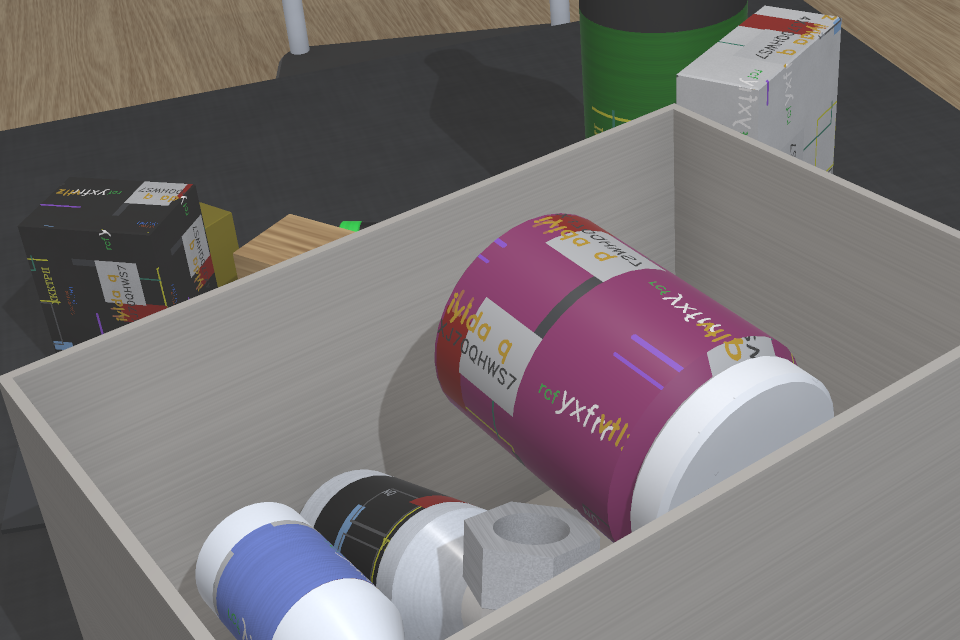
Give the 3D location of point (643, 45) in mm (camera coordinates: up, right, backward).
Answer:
(138, 82, -719)

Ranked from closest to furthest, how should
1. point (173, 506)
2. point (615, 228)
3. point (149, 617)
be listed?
1. point (149, 617)
2. point (173, 506)
3. point (615, 228)

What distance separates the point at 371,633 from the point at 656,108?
0.37 m

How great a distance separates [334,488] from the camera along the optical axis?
1.833 ft

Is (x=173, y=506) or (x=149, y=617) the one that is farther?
(x=173, y=506)

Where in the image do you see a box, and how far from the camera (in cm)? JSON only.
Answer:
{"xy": [115, 254], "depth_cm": 72.3}

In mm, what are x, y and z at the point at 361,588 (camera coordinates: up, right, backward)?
(-89, -39, -473)

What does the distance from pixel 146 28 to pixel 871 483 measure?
10.766 feet

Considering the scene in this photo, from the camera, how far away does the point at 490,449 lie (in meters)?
0.63

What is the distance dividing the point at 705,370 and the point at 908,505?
0.09 meters

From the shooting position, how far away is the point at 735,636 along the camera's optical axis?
0.43m

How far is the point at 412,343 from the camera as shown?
0.57 meters

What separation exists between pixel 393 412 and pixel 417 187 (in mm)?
369

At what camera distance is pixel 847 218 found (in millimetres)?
541

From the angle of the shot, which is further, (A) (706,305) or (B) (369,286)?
(B) (369,286)

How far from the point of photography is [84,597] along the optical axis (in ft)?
1.64

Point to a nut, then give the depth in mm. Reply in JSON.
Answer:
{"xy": [518, 564], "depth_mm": 437}

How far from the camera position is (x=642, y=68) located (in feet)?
2.38

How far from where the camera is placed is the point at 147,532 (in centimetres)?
53.5
